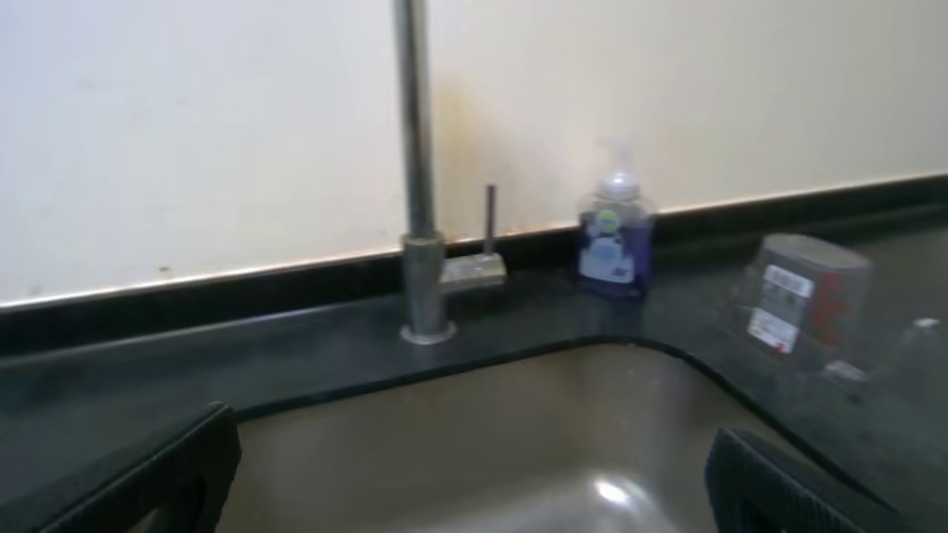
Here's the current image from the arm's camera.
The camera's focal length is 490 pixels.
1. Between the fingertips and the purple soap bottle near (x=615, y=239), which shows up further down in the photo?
In the photo, the fingertips appear further down.
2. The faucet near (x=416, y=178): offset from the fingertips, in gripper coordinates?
Move the gripper 5.0 centimeters left, 4.3 centimeters down and 31.0 centimeters forward.
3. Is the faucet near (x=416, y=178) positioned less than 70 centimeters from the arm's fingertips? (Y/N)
Y.
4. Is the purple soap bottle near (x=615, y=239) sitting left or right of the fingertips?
Looks like right.
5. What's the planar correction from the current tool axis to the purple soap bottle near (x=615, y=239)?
You'd move 14.1 centimeters right and 13.2 centimeters down.
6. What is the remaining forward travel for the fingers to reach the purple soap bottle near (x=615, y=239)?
I'd say 39.1 centimeters.
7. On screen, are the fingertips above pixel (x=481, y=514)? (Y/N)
Y.
